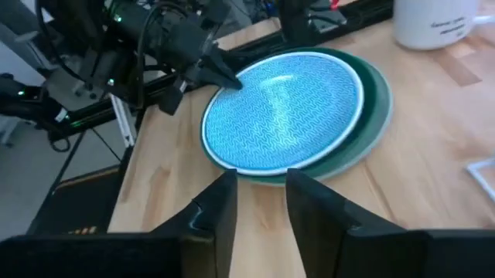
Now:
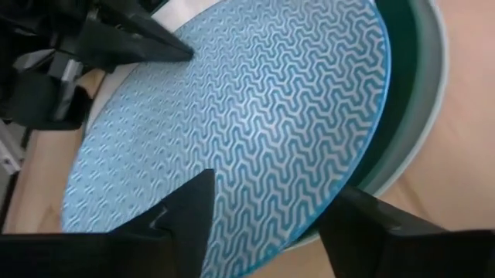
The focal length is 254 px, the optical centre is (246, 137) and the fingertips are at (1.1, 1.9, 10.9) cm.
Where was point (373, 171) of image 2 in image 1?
[344, 153]
